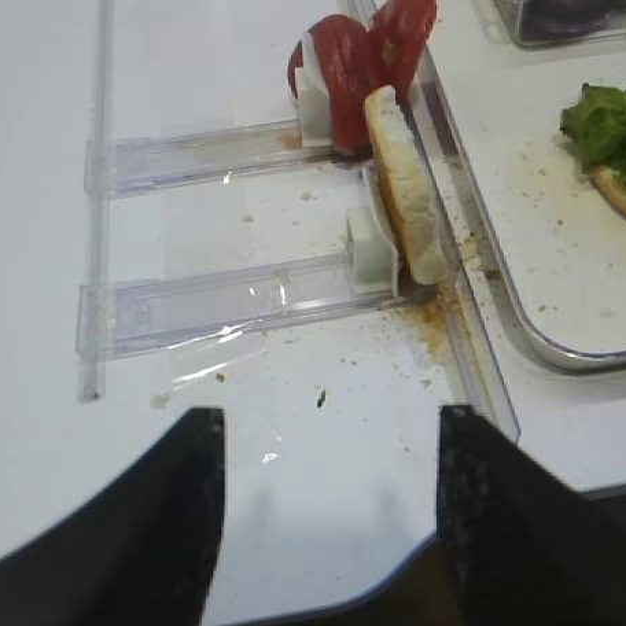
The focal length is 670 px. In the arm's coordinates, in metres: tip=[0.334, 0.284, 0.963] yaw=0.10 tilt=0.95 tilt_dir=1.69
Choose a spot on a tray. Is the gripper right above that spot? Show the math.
Tray: pixel (573, 350)
Going straight down, the gripper lands at: (341, 620)
Offset right in the image: about 0.116 m
Offset up in the image: about 0.112 m
Image right, in the arm's axes = (cos(yaw), sin(yaw)) = (cos(0.10), sin(0.10)) = (0.995, 0.100)
Image up, in the arm's axes = (-sin(yaw), cos(yaw)) = (-0.100, 0.995)
Move = offset right * image right + offset up * image up = 0.116 * (0.995, 0.100) + 0.112 * (-0.100, 0.995) = (0.104, 0.123) m
Goal = tip + move = (0.334, 0.284) + (0.104, 0.123) = (0.438, 0.407) m
Distance to move = sqrt(0.104^2 + 0.123^2) = 0.161 m
Lined up (within 0.02 m)? 0.161 >= 0.02, so no
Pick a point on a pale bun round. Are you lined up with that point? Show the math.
Pale bun round: pixel (407, 186)
Going straight down, the gripper lands at: (341, 620)
Offset right in the image: about 0.037 m
Offset up in the image: about 0.176 m
Image right, in the arm's axes = (cos(yaw), sin(yaw)) = (cos(0.10), sin(0.10)) = (0.995, 0.100)
Image up, in the arm's axes = (-sin(yaw), cos(yaw)) = (-0.100, 0.995)
Move = offset right * image right + offset up * image up = 0.037 * (0.995, 0.100) + 0.176 * (-0.100, 0.995) = (0.019, 0.179) m
Goal = tip + move = (0.334, 0.284) + (0.019, 0.179) = (0.353, 0.463) m
Distance to move = sqrt(0.019^2 + 0.179^2) = 0.180 m
Lined up (within 0.02 m)? 0.180 >= 0.02, so no
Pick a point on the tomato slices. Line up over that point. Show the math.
Tomato slices: pixel (360, 56)
Going straight down, the gripper lands at: (341, 620)
Offset right in the image: about 0.019 m
Offset up in the image: about 0.281 m
Image right, in the arm's axes = (cos(yaw), sin(yaw)) = (cos(0.10), sin(0.10)) = (0.995, 0.100)
Image up, in the arm's axes = (-sin(yaw), cos(yaw)) = (-0.100, 0.995)
Move = offset right * image right + offset up * image up = 0.019 * (0.995, 0.100) + 0.281 * (-0.100, 0.995) = (-0.009, 0.281) m
Goal = tip + move = (0.334, 0.284) + (-0.009, 0.281) = (0.325, 0.565) m
Distance to move = sqrt((-0.009)^2 + 0.281^2) = 0.281 m
Lined up before moving (within 0.02 m)? 0.281 >= 0.02, so no
